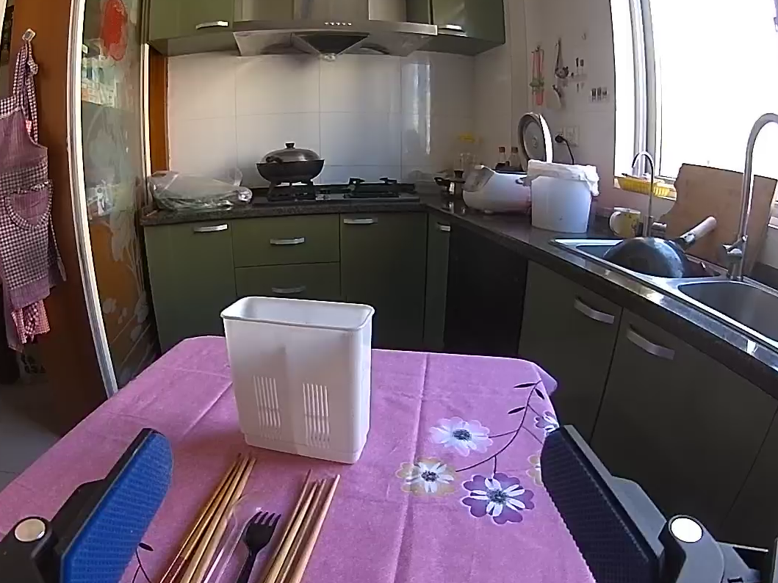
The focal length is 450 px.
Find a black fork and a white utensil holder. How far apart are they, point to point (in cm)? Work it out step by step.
Black fork: at (245, 568), depth ≈ 32.2 cm
White utensil holder: at (300, 377), depth ≈ 43.1 cm
Gap in the image plane ≈ 15.2 cm
Depth gap = 43.1 − 32.2 = 10.9 cm
Straight-line distance = √(gap in the image plane² + depth gap²) = √(15.2² + 10.9²) = 18.7 cm
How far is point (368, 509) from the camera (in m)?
0.396
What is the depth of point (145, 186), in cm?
195.8
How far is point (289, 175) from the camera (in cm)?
203.7
